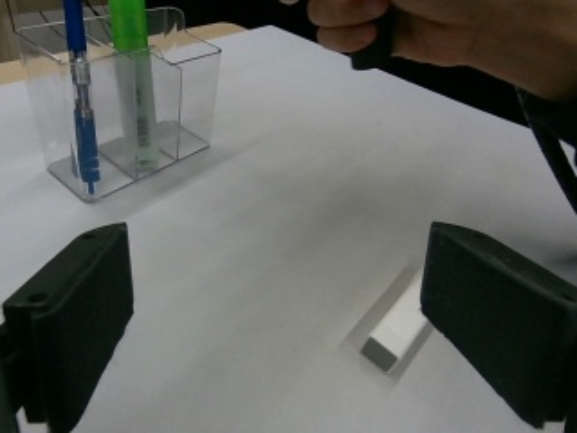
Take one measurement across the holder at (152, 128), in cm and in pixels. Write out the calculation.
True span ≈ 13.2 cm
Edge pixels: (34, 117), (215, 87)
Span in the image = √((215 - 34)² + (117 - 87)²) = 183 px
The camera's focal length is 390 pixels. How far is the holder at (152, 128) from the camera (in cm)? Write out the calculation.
Distance = focal length × true span / span in the image = 390 × 13.2 / 183 = 28.1 cm
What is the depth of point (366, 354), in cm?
21.5
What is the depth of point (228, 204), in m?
0.297
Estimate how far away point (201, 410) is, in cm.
18.3
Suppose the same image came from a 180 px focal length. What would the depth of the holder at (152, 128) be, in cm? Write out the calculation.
Distance = focal length × true span / span in the image = 180 × 13.2 / 183 = 13.0 cm
